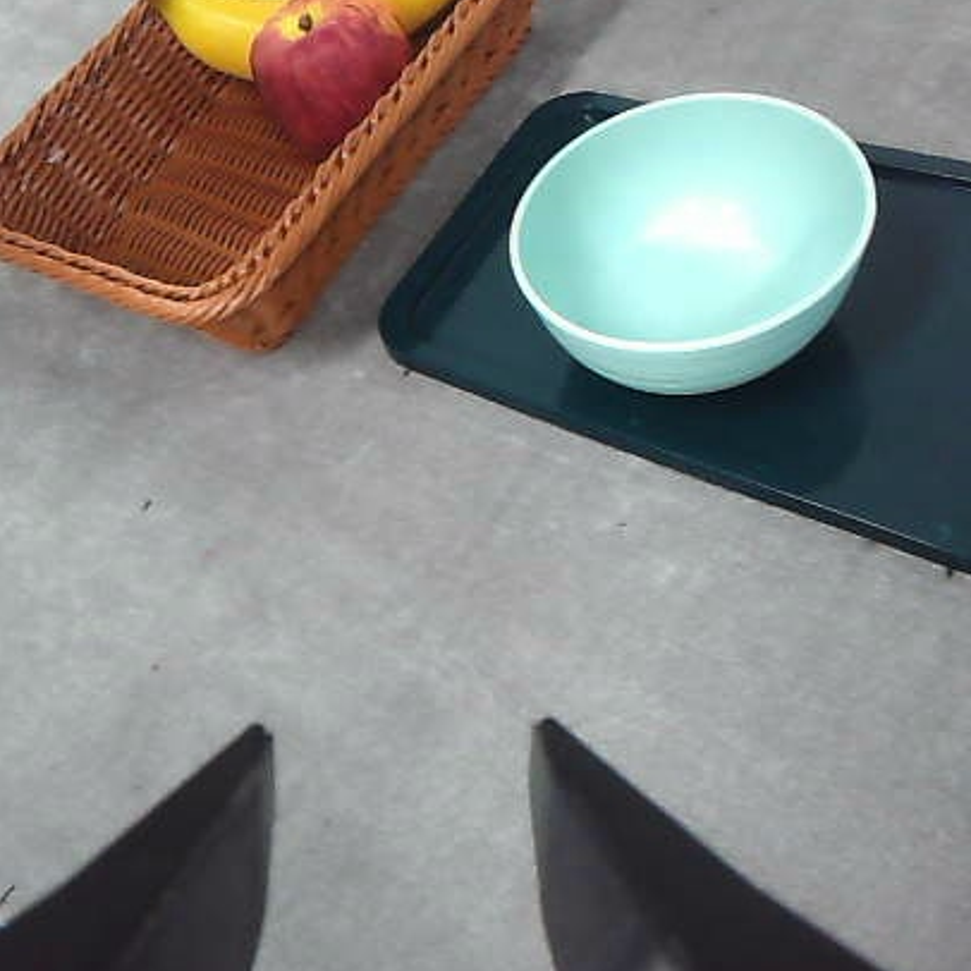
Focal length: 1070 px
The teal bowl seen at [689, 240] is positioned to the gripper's right.
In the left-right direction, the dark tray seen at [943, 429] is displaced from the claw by 7.1 inches right.
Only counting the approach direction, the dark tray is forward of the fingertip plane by 9.4 inches.
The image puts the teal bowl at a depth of 16.6 inches.
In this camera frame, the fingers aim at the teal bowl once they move up.
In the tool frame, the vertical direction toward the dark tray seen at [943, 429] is down.
